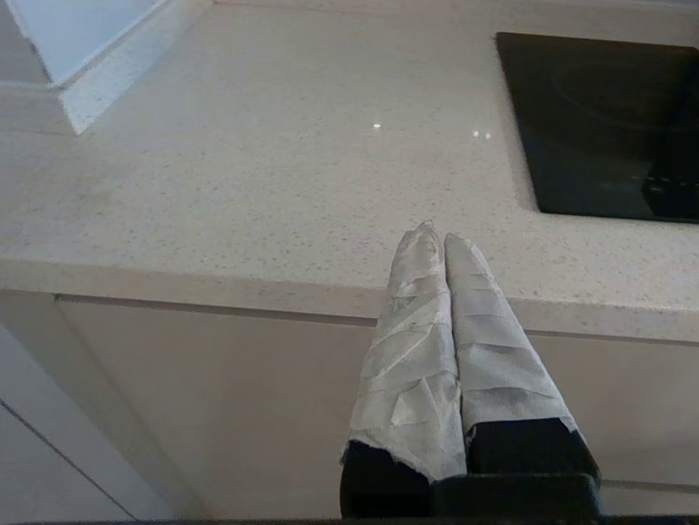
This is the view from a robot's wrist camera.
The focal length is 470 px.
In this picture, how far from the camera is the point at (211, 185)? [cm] 48
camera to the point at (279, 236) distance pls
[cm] 43
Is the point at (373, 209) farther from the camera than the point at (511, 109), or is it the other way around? point at (511, 109)
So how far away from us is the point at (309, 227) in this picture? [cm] 43
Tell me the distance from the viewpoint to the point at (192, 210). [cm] 46
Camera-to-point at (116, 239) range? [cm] 44
